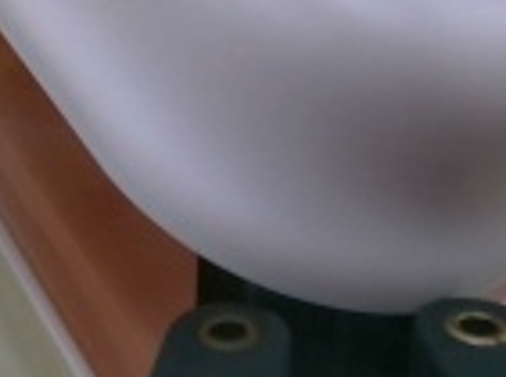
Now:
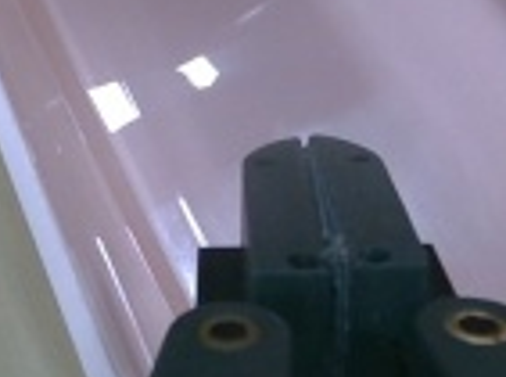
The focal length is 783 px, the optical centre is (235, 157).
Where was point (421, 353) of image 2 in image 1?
on the gripper
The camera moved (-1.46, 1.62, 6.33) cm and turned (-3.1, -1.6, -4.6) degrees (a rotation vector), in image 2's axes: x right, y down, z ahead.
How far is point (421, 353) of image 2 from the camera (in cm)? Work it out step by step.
Same point in image 1: it moves with the camera, so can't triangulate
Depth by eye ≈ 7.0 cm
